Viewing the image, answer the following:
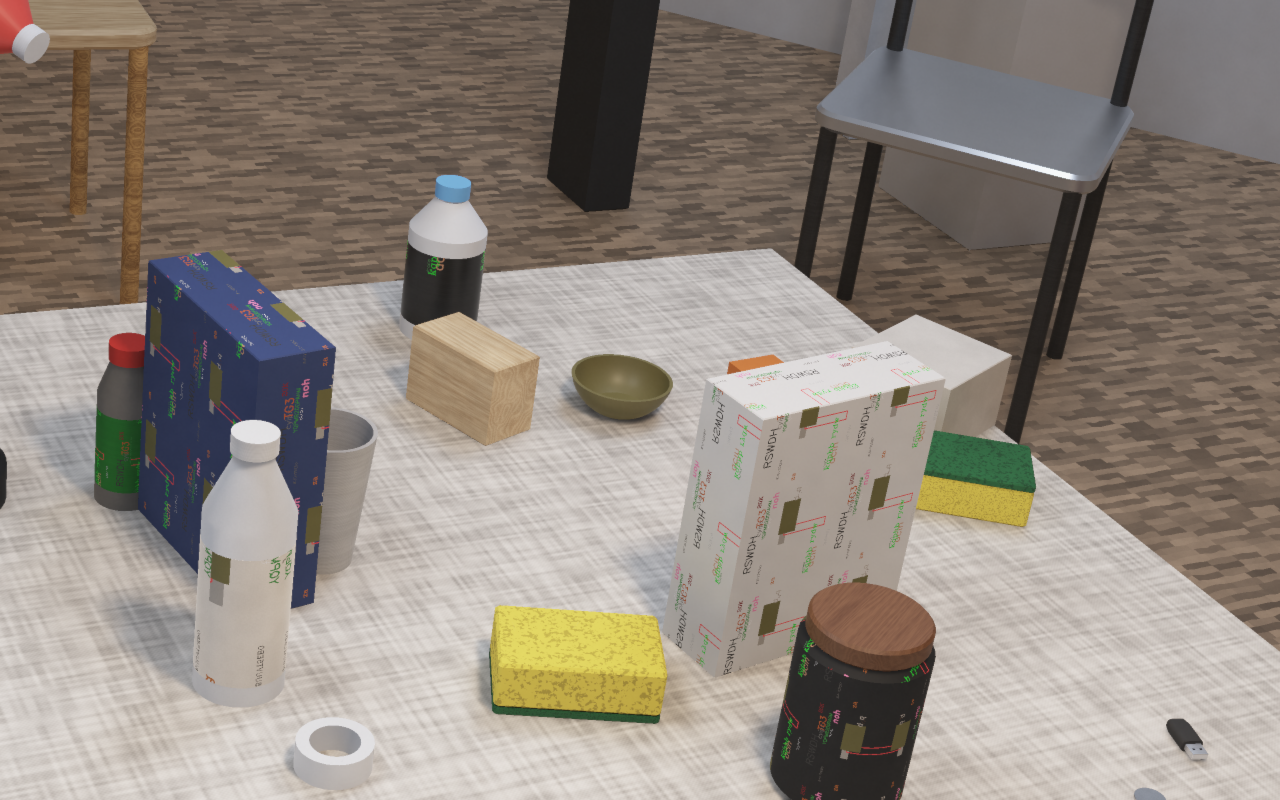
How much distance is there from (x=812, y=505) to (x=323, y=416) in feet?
1.095

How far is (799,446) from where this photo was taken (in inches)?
56.43

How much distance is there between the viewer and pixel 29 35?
178.2cm

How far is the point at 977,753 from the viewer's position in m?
1.457

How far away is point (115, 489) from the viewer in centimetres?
156.6

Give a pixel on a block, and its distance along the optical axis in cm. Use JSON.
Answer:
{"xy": [472, 378], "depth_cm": 172.6}

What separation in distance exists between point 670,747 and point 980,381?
1.824 ft

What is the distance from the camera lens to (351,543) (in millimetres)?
1539

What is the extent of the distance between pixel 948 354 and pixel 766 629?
44.0cm

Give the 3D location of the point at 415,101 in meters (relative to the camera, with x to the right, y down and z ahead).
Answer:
(-0.455, -0.605, 4.397)

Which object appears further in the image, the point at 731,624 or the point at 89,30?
the point at 89,30

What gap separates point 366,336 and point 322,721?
0.588 metres

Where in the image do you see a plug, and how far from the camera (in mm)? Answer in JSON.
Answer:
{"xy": [1186, 738], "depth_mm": 1492}

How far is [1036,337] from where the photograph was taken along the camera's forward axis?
130.08 inches

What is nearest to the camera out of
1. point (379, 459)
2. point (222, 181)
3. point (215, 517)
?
point (215, 517)

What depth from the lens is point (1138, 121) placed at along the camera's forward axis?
4900 mm

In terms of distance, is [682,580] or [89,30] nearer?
[682,580]

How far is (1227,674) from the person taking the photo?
1591 mm

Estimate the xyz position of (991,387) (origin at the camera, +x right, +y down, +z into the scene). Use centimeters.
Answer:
(30.2, -1.1, 186.1)
